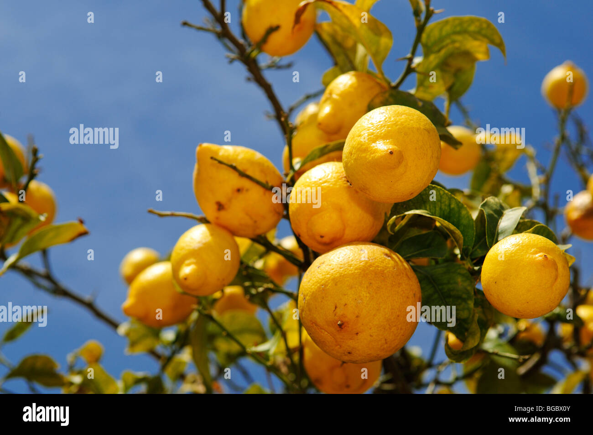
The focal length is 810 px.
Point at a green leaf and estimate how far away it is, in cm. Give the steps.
Pixel: (419, 107)
Opposite edges: (380, 92), (460, 142)
Size in pixels = sqrt((460 - 380)**2 + (142 - 92)**2) = 94 px
Actual size ~ 6.8 cm
Distance = focal length * actual size / size in pixels = 810 * 6.8 / 94 = 58.6 cm
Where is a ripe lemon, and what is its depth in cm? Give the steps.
Pixel: (359, 302)
Opposite edges: (306, 330), (413, 273)
Size in pixels = sqrt((413 - 306)**2 + (330 - 273)**2) = 121 px
Actual size ~ 7.2 cm
Distance = focal length * actual size / size in pixels = 810 * 7.2 / 121 = 48.2 cm
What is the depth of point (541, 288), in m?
0.47
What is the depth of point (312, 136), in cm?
63.2
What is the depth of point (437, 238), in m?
0.56
